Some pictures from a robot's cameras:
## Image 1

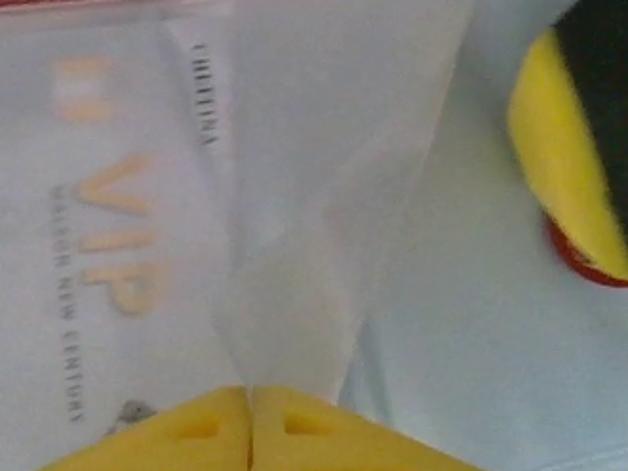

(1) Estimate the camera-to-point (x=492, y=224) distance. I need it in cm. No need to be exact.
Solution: 14
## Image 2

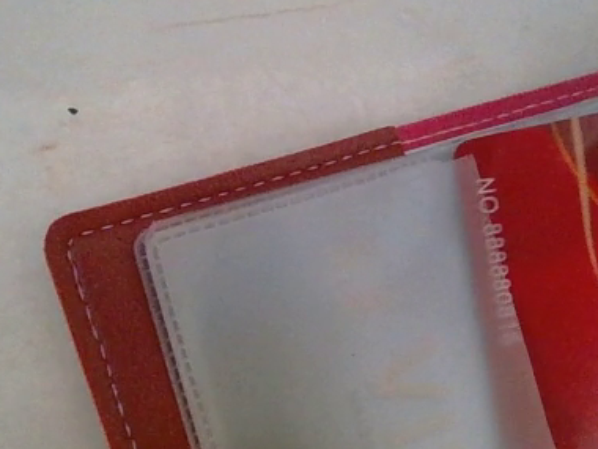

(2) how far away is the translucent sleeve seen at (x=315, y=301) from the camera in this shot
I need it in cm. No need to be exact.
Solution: 10
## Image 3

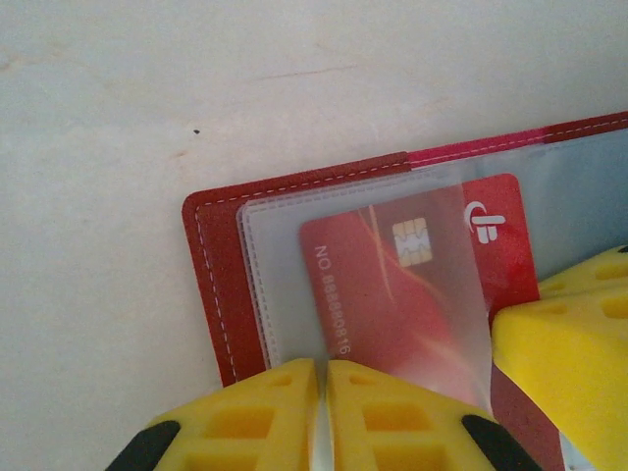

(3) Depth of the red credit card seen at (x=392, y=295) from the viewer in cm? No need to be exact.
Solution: 10
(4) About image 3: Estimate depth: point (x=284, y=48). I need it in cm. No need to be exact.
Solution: 10
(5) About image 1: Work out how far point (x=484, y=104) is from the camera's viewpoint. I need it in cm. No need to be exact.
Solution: 14
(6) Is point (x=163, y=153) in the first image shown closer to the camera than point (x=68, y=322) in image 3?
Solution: No.
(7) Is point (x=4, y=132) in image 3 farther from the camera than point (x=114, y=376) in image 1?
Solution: No.
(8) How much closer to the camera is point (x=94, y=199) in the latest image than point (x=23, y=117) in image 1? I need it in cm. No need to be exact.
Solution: 4
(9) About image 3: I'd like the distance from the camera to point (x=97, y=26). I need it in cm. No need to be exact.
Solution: 9
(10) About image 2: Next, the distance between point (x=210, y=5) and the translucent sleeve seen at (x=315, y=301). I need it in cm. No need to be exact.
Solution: 5
